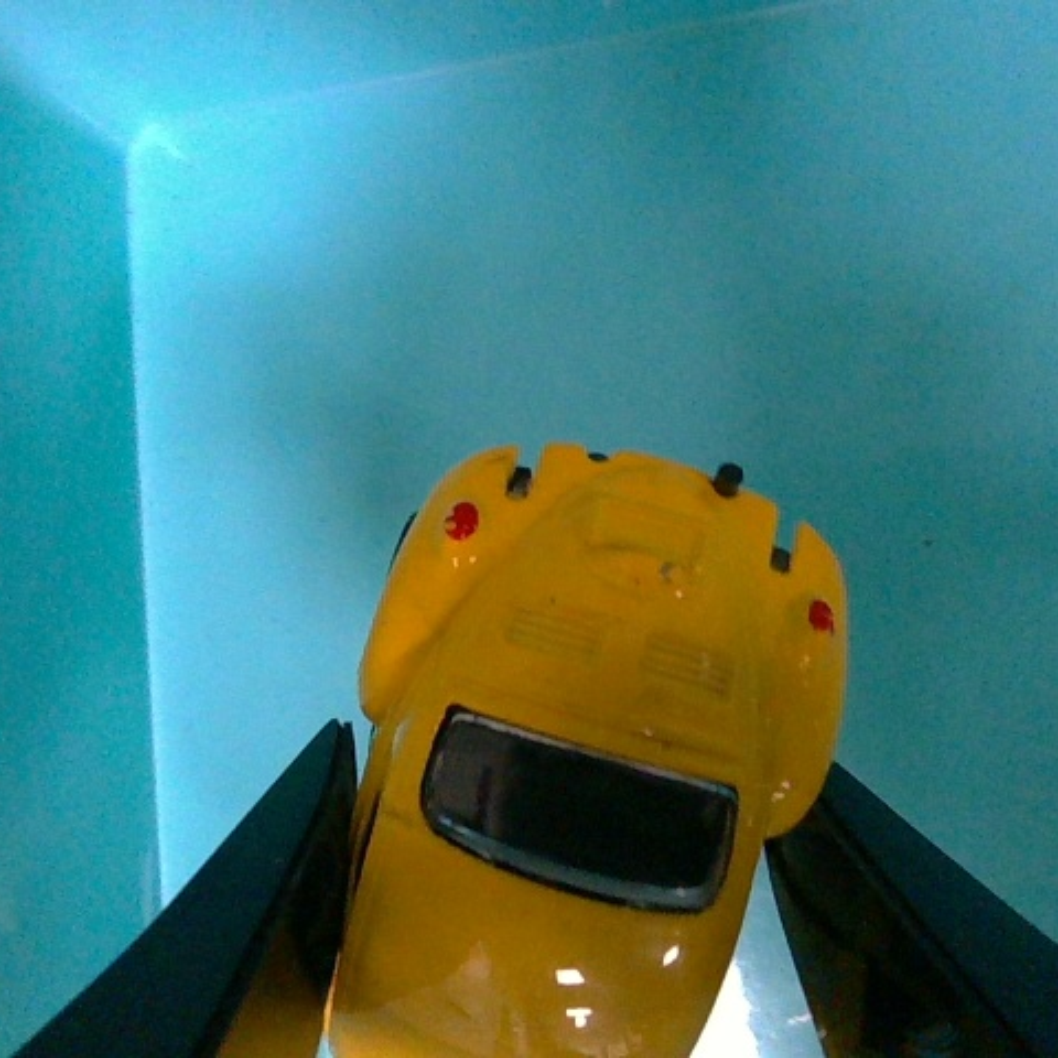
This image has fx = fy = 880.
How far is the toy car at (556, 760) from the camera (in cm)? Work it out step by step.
Real span ≈ 3.9 cm
Opposite edges: (374, 743), (819, 785)
Span in the image = sqrt((819 - 374)^2 + (785 - 743)^2) = 447 px
Depth = focal length * real span / span in the image = 880 * 3.9 / 447 = 7.7 cm
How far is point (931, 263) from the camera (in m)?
0.15
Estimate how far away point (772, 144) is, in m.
0.15
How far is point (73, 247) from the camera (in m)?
0.17
